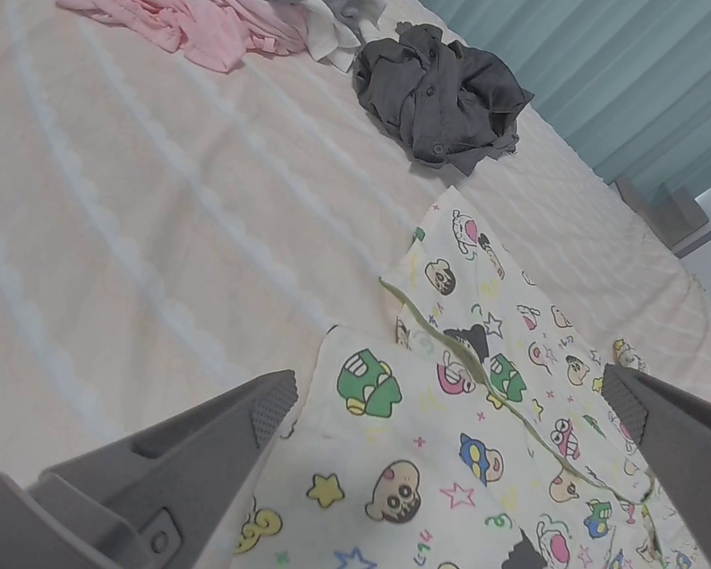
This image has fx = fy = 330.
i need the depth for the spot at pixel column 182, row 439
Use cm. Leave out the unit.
6.9
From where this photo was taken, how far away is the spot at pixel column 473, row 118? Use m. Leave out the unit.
0.364
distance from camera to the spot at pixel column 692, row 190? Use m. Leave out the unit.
1.017
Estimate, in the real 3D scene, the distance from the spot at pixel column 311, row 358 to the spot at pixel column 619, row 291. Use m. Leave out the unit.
0.647
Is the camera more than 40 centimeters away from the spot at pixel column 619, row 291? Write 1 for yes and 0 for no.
1
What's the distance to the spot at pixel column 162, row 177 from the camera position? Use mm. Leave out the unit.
241
